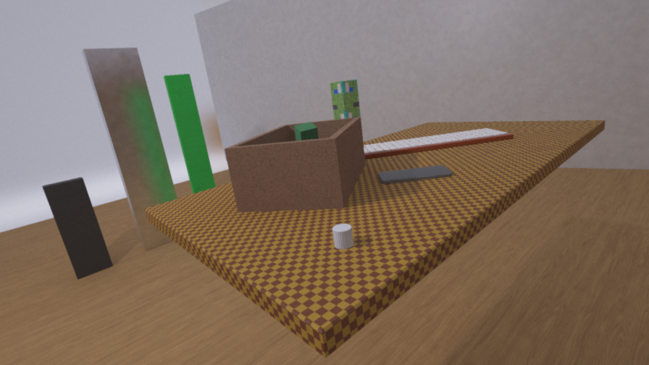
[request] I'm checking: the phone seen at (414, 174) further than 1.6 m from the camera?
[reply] Nope.
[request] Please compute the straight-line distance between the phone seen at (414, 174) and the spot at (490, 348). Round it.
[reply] Roughly 1.06 m.
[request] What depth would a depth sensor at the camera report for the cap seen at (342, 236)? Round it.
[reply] Roughly 0.42 m.
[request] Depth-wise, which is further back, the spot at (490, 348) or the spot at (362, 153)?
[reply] The spot at (490, 348).
